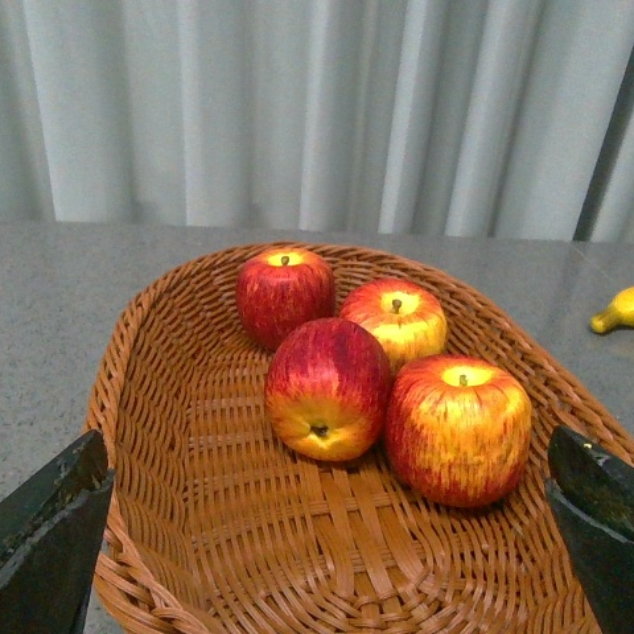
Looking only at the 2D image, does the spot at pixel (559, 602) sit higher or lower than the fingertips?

Lower.

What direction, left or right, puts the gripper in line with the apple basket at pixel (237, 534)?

Left.

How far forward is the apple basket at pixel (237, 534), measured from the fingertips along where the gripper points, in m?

0.086 metres.

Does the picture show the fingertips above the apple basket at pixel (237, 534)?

Yes.

